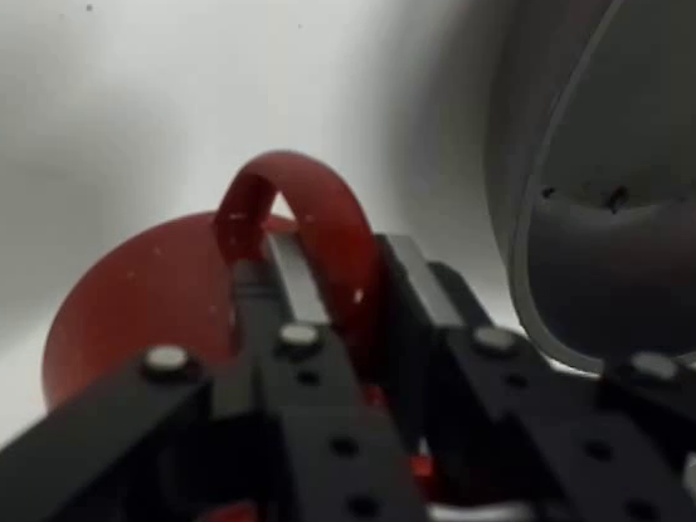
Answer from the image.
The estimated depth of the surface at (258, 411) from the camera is 0.121 m.
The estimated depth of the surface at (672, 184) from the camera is 0.427 m.
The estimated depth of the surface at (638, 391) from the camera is 0.127 m.
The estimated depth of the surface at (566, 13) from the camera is 0.248 m.
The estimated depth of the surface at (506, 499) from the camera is 0.116 m.
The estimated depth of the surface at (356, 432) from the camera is 0.104 m.
